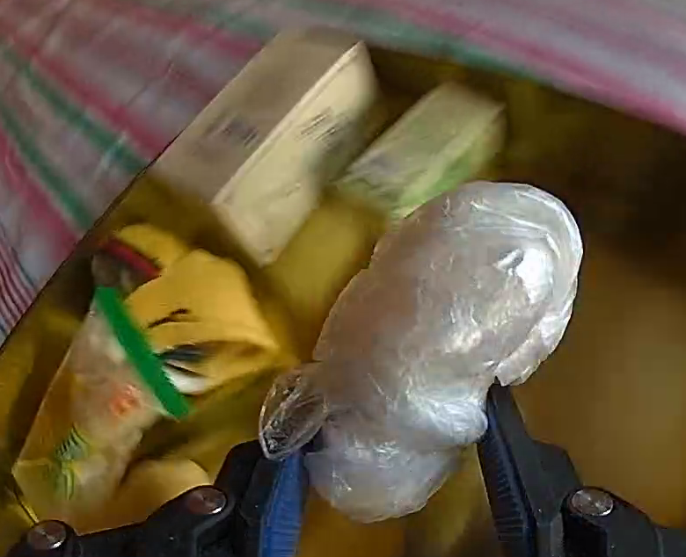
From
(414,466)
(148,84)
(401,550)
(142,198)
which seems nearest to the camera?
(414,466)

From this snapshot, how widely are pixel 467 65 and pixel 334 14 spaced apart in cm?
17.1

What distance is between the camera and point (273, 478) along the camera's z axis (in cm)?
9.3

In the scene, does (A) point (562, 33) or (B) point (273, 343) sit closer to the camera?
(B) point (273, 343)

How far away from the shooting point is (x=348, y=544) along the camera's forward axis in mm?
177

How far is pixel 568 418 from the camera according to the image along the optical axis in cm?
18.0

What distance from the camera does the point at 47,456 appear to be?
179 millimetres

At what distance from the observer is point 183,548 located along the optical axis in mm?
72

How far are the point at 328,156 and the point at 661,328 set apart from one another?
0.528 feet

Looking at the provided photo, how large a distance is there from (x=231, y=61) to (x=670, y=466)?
0.347 metres

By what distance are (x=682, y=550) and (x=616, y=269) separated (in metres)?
0.156

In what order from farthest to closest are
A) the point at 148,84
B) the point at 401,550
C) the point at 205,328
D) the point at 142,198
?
the point at 148,84
the point at 142,198
the point at 205,328
the point at 401,550

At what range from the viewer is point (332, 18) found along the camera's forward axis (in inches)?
13.65

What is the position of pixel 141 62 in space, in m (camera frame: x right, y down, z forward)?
(-0.162, -0.167, 0.382)

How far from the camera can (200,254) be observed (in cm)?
21.3

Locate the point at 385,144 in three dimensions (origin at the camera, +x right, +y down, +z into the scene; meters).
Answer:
(0.017, -0.054, 0.213)

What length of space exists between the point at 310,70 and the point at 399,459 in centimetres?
17.3

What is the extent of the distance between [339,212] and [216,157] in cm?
6.3

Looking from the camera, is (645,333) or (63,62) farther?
(63,62)

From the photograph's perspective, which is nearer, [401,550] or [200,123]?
[401,550]

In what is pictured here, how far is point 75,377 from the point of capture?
180 mm

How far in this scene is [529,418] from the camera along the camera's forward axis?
184 millimetres

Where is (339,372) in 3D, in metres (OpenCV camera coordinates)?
(-0.001, 0.020, 0.112)
